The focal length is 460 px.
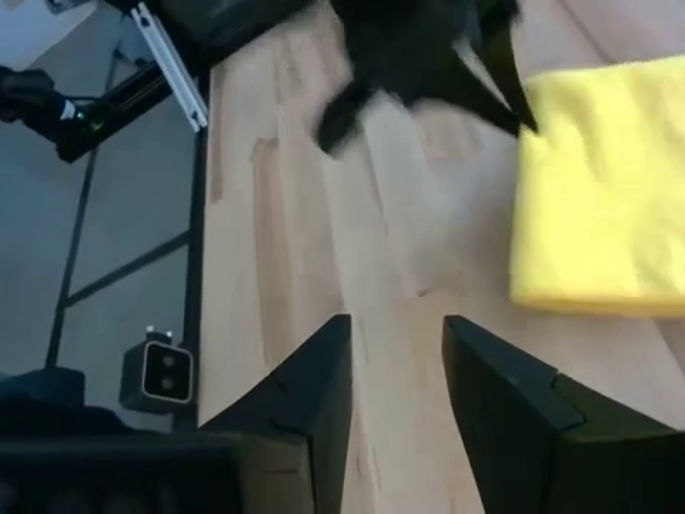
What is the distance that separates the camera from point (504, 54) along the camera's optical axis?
23.3 cm

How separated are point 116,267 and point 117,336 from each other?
0.36 meters

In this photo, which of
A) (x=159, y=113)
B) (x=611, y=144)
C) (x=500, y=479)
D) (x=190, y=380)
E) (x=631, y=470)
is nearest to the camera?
(x=631, y=470)

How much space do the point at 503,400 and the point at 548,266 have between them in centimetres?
19.2

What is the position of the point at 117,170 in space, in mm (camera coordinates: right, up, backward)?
(-1171, 452, -2472)

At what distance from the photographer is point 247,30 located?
1.909 feet

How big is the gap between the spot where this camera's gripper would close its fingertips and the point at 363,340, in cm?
21.5

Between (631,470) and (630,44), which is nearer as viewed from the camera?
(631,470)

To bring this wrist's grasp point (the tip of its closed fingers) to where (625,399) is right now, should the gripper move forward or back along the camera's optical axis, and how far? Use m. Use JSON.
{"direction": "forward", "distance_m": 0.117}

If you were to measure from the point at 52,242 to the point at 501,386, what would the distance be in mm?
2868

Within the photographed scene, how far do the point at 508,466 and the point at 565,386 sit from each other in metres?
0.02

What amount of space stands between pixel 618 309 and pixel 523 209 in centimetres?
7.4

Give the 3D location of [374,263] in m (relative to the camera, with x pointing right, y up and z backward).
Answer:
(0.024, -0.005, -0.342)

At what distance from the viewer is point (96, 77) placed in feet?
10.17

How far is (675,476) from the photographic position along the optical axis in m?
0.04

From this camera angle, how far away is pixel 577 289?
23.8 cm

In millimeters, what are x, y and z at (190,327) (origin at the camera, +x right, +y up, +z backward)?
(-133, -62, -414)

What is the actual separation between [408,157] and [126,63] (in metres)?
3.16

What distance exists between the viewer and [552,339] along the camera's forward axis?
0.26 meters

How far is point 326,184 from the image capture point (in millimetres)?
405

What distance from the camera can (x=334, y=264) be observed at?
0.36 metres

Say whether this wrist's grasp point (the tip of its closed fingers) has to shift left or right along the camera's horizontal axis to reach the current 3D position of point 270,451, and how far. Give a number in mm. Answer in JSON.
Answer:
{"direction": "left", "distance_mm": 21}

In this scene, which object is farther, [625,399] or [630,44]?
[630,44]

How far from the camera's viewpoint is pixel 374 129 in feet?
1.33

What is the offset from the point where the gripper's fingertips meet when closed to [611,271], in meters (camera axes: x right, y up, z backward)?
(0.126, 0.010, -0.128)

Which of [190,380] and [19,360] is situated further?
[19,360]

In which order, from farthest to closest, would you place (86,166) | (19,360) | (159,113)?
(86,166), (19,360), (159,113)
